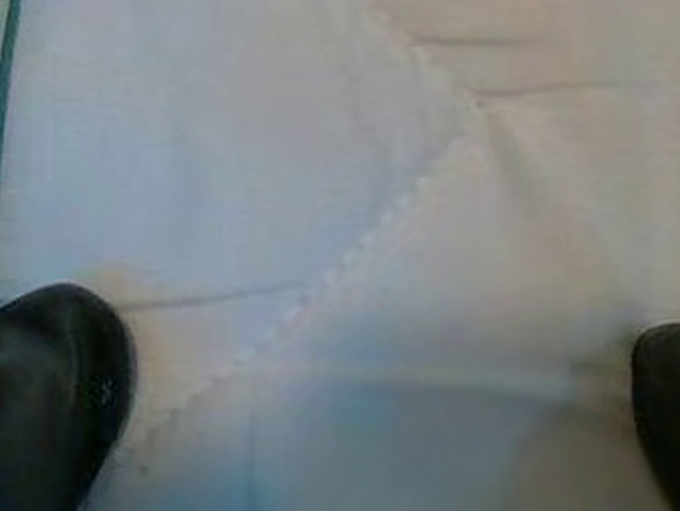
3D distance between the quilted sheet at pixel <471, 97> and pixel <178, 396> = 54mm.
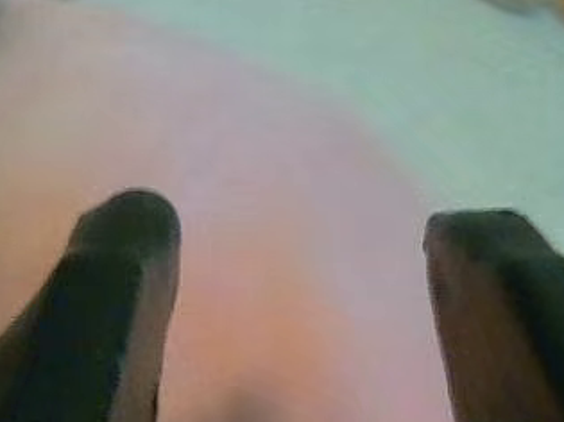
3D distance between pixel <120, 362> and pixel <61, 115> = 174mm.
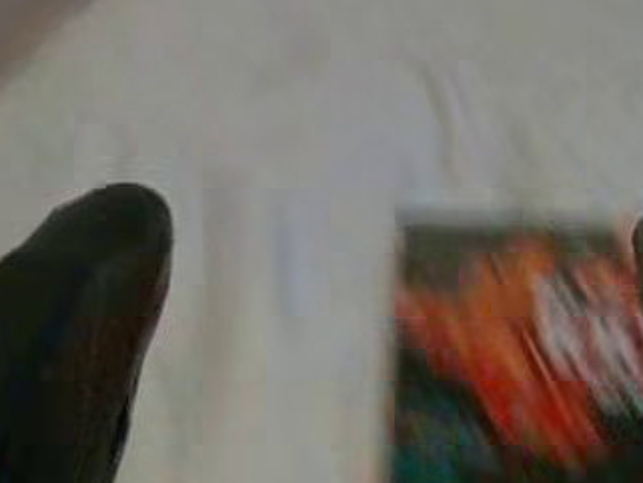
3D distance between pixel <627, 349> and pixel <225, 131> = 252mm.
